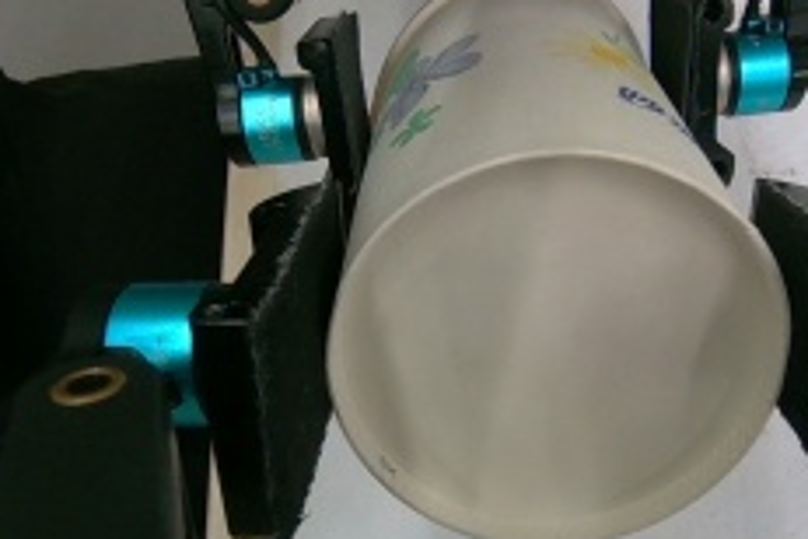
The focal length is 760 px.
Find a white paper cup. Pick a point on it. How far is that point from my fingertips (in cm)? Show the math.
Where the fingertips would meet: at (545, 323), depth ≈ 11.2 cm
White paper cup: at (554, 351), depth ≈ 8.1 cm
Forward = object depth - fingertip depth = 8.1 - 11.2 = -3.1 cm
Right of the fingertips ≈ -0.1 cm
Down from the fingertips ≈ 0.1 cm
Distance = sqrt(forward^2 + right^2 + down^2) = sqrt((-3.1)^2 + (-0.1)^2 + 0.1^2) = 3.1 cm
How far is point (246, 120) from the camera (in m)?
0.123
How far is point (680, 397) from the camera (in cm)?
8.4
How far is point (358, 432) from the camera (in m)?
0.087
